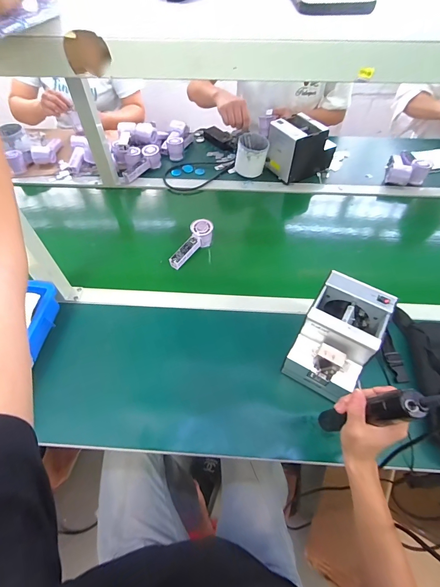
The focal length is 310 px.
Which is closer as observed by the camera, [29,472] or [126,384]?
[29,472]

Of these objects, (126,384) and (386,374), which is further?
(126,384)

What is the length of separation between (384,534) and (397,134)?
1.619m

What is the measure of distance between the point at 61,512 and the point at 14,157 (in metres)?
1.328

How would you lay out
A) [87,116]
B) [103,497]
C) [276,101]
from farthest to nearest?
[276,101], [87,116], [103,497]

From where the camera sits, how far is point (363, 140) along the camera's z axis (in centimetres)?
141.1

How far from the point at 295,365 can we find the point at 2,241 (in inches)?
18.80

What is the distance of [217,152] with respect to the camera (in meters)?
1.105

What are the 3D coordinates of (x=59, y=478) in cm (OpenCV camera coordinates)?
(-62.2, 71.7, 119.2)

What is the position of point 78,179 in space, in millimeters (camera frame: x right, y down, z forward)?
(-489, -393, 1058)

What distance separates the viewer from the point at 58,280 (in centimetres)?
69.4

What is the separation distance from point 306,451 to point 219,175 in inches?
33.69

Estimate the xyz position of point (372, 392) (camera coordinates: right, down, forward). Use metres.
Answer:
(0.211, 0.137, 0.425)

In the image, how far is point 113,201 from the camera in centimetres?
105.2

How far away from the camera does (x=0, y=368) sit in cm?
19.6

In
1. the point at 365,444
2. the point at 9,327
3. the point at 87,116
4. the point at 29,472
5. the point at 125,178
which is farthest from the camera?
the point at 125,178

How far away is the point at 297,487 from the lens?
1142 millimetres

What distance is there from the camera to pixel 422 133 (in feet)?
4.453

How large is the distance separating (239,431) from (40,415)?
39.1 centimetres

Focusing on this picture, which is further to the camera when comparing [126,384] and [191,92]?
[191,92]

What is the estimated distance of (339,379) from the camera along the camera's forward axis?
1.760ft

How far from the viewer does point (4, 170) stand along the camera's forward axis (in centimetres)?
26.8

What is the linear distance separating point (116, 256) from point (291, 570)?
1.018 meters
